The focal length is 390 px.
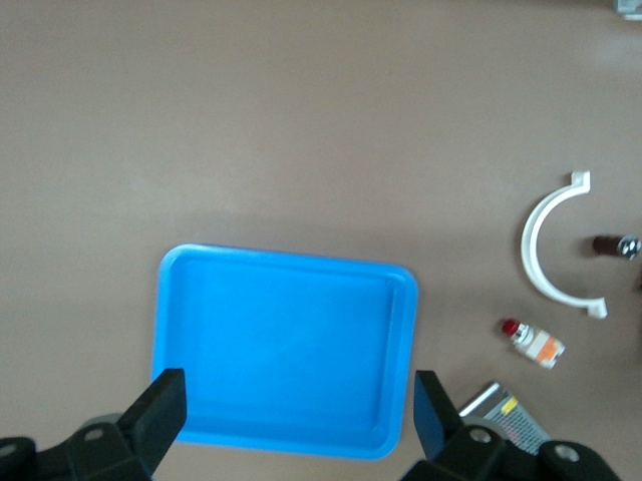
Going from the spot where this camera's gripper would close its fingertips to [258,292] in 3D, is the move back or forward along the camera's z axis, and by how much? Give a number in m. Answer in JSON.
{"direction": "forward", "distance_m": 0.361}

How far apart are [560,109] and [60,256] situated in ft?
2.307

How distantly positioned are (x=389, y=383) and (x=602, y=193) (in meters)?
0.392

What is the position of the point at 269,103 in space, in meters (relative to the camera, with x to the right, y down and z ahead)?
(-0.072, -0.187, 0.512)

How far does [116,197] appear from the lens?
0.515 meters

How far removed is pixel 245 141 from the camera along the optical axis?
1.689 feet

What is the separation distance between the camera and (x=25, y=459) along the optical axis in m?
0.096

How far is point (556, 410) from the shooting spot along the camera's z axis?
0.550m

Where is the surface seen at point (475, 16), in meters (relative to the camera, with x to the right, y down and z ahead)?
(0.202, -0.304, 0.512)

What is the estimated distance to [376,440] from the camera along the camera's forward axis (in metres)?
0.523

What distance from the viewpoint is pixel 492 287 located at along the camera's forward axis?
536mm

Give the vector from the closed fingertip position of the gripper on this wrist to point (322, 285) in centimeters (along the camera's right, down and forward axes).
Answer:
(0.8, -0.8, 36.3)

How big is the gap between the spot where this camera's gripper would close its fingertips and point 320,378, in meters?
0.391

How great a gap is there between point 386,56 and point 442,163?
16.0 centimetres

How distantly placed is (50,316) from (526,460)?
60.1 cm

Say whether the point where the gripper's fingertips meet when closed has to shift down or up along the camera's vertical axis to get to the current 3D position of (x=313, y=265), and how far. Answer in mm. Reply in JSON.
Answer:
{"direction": "up", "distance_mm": 36}

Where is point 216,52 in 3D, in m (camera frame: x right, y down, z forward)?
(-0.141, -0.252, 0.506)

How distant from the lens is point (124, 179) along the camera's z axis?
51.4cm

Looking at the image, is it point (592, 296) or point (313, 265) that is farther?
point (592, 296)

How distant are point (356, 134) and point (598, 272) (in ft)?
1.272

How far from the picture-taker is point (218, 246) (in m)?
0.513

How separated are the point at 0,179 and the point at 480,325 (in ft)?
2.222

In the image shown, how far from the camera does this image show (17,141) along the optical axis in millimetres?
508
